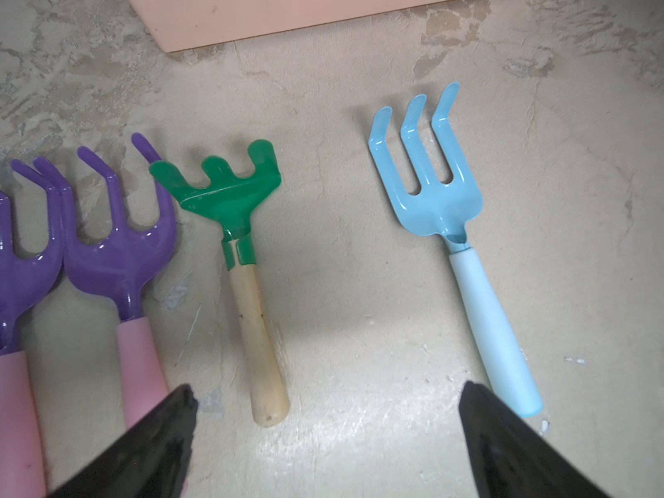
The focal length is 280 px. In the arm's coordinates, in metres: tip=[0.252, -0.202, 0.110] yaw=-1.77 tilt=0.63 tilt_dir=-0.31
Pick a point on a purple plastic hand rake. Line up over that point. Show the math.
Purple plastic hand rake: pixel (111, 268)
Where the gripper would land: (322, 345)
Error right in the image ~ -0.135 m
Error up in the image ~ 0.047 m
Image right, in the arm's axes = (cos(yaw), sin(yaw)) = (cos(-1.77), sin(-1.77)) = (-0.198, -0.980)
Image up, in the arm's axes = (-sin(yaw), cos(yaw)) = (0.980, -0.198)
Move = error right * image right + error up * image up = -0.135 * (-0.198, -0.980) + 0.047 * (0.980, -0.198) = (0.073, 0.123) m
Goal = tip + move = (0.252, -0.202) + (0.073, 0.123) = (0.325, -0.079) m
Distance to move = sqrt(0.073**2 + 0.123**2) = 0.143 m
Lined up to begin with (within 0.02 m)? 0.143 >= 0.02, so no
